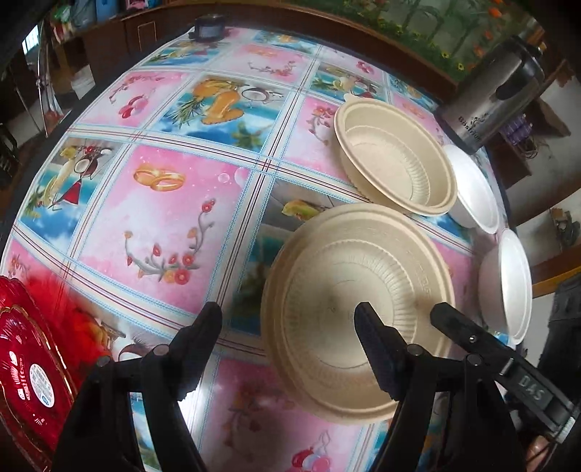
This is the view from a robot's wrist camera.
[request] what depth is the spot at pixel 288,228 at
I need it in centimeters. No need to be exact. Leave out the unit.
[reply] 17
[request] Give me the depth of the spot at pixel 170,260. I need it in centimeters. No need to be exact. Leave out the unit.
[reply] 15
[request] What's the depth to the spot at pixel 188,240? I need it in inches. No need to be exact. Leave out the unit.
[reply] 6
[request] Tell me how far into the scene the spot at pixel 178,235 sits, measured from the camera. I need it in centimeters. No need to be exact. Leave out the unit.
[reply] 15
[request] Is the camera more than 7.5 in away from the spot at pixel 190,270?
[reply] No.
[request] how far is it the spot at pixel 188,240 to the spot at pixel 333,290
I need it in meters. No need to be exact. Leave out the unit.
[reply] 0.12
